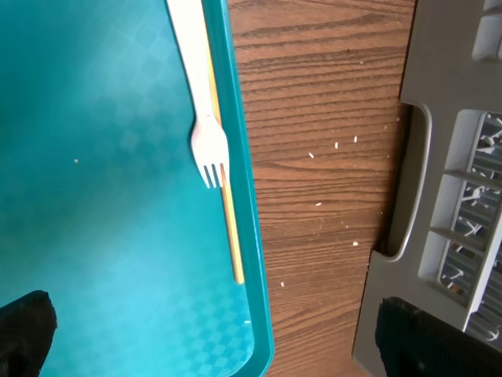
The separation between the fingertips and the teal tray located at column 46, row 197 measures 17.8 centimeters.
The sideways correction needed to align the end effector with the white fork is 0.5 centimeters to the left.
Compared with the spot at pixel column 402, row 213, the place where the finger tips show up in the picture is lower.
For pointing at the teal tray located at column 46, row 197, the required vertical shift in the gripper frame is down.
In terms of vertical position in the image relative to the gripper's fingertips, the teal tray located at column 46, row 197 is further up.
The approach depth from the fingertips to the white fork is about 15.9 centimeters.
